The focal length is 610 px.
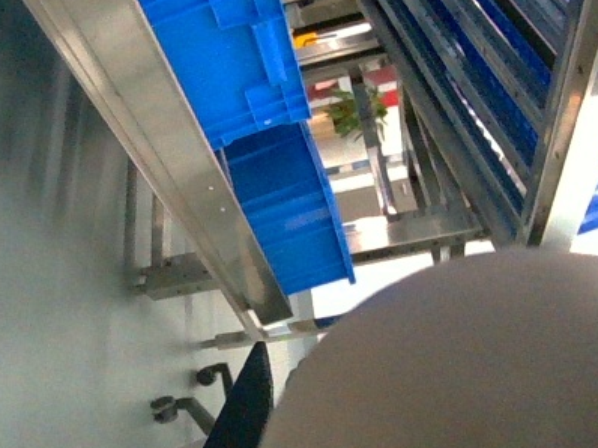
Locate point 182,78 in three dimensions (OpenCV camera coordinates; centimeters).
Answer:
(-15.1, -18.9, 77.5)

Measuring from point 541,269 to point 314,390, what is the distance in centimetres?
3.4

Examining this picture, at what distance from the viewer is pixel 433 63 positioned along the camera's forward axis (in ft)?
4.978

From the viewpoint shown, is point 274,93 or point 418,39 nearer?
point 274,93

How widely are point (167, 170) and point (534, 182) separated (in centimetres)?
60.7

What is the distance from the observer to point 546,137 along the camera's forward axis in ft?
2.939

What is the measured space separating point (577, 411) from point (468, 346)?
0.013 metres

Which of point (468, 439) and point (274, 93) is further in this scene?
point (274, 93)

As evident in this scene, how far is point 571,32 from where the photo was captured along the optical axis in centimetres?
72.3

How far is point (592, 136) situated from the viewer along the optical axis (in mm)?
896

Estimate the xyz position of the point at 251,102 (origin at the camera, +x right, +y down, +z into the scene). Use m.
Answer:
(-0.065, -0.166, 0.824)

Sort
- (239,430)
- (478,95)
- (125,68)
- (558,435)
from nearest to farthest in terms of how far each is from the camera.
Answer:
(558,435) < (239,430) < (125,68) < (478,95)

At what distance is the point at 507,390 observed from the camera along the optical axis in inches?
2.81

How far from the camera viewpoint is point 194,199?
88.1 centimetres

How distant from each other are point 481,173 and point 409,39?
450 millimetres

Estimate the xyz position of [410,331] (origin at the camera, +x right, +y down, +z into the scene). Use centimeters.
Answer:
(1.4, 1.4, 8.0)

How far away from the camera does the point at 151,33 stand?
0.648 metres

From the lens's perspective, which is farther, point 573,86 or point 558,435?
point 573,86

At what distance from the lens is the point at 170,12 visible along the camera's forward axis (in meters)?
0.698

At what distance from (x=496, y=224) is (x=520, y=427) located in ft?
4.378

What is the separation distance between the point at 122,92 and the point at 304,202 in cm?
50.3

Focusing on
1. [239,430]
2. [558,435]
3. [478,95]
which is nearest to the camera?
[558,435]

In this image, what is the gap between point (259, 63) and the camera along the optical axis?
78.7 centimetres
